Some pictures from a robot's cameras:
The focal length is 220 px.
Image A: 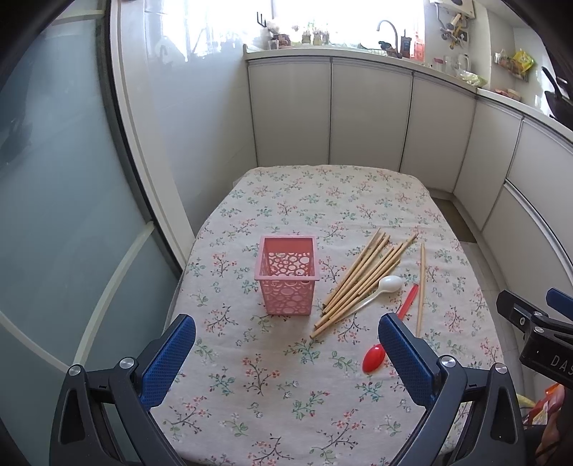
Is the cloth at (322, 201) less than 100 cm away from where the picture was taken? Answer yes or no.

yes

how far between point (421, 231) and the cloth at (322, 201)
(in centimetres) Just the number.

26.0

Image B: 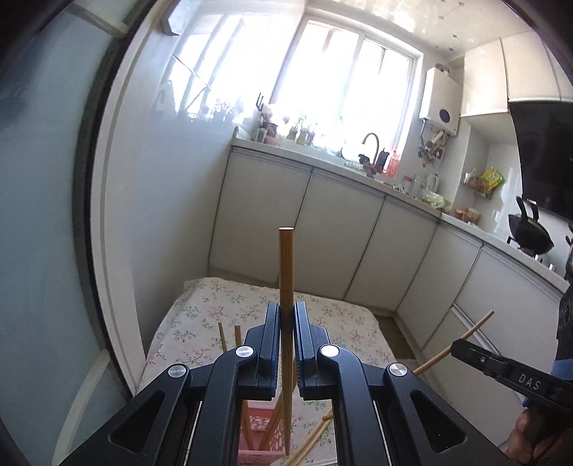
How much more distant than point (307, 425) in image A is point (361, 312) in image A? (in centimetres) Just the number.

11.5

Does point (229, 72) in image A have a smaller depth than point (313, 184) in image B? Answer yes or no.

yes

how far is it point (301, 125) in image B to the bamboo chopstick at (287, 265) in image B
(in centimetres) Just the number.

161.2

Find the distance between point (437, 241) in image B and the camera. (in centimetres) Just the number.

105.0

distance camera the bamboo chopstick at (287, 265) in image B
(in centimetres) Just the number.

11.1

